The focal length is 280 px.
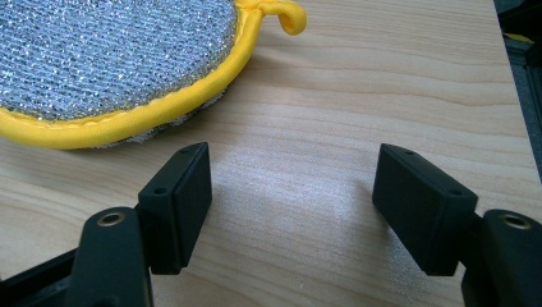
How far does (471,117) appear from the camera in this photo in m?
0.12

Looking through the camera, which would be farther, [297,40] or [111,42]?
[297,40]

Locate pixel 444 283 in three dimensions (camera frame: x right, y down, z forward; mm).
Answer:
(58, 43, 92)

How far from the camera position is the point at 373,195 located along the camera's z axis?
104mm

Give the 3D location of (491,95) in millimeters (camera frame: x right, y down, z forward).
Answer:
(106, -28, 132)

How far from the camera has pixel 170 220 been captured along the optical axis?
0.06 m

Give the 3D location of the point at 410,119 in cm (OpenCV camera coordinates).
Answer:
(6.3, -1.5, 12.5)

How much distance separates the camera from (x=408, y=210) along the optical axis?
7.4cm

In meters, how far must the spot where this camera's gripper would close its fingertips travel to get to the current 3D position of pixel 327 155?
0.02

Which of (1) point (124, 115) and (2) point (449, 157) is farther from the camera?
(2) point (449, 157)

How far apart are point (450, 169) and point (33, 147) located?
0.17 meters

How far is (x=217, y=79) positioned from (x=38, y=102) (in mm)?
62

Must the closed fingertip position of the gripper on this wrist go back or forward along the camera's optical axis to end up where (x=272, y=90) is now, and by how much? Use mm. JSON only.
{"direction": "forward", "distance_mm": 21}

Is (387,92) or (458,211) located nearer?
(458,211)

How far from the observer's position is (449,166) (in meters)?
0.11

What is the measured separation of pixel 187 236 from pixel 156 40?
0.08 m

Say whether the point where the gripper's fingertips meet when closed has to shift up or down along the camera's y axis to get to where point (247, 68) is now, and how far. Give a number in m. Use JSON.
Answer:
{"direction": "up", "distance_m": 0.049}

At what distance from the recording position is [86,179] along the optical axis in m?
0.11

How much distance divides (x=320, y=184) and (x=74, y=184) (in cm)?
9.8

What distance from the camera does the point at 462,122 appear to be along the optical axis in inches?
4.88

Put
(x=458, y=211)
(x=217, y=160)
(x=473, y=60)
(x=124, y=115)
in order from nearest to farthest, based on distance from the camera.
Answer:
(x=458, y=211), (x=124, y=115), (x=217, y=160), (x=473, y=60)

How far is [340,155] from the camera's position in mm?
116

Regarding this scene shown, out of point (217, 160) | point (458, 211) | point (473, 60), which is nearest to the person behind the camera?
point (458, 211)

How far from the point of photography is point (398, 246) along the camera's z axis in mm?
98

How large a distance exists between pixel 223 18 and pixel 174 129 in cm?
5.2

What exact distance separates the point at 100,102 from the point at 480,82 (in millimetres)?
167

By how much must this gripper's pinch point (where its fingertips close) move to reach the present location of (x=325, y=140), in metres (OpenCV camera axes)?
(0.015, -0.012, 0.007)
